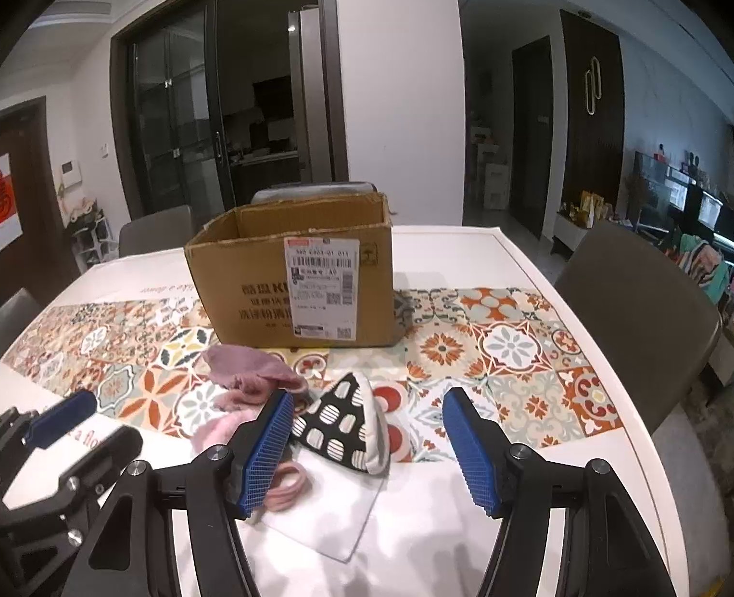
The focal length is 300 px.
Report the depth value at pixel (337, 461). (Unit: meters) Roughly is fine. Pixel (337, 461) sits about 0.21 m away.
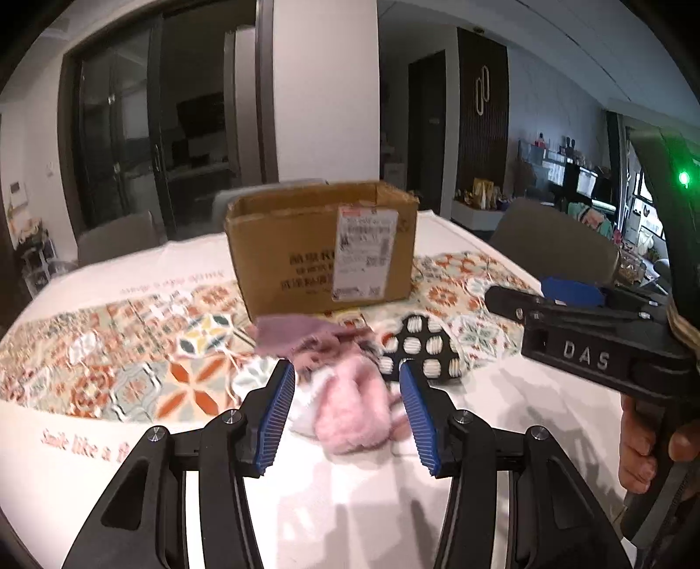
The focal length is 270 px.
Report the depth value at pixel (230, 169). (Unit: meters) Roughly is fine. Pixel (230, 169) sits about 1.48 m away.
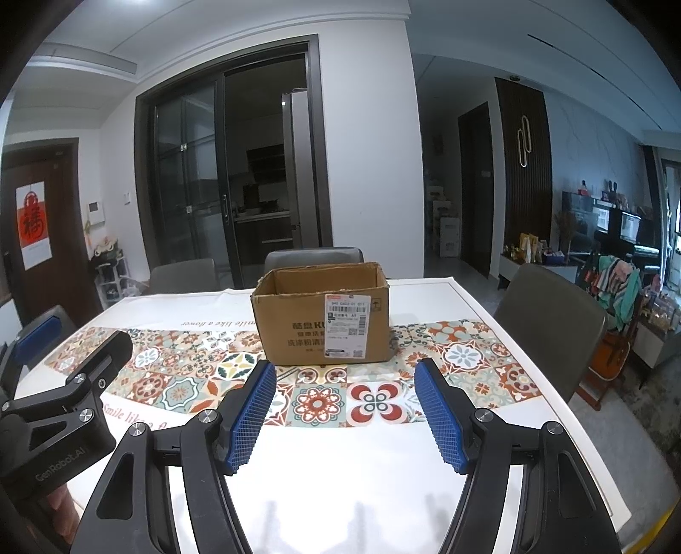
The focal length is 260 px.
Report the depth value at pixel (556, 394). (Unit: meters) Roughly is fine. Pixel (556, 394) sits about 0.31 m away.
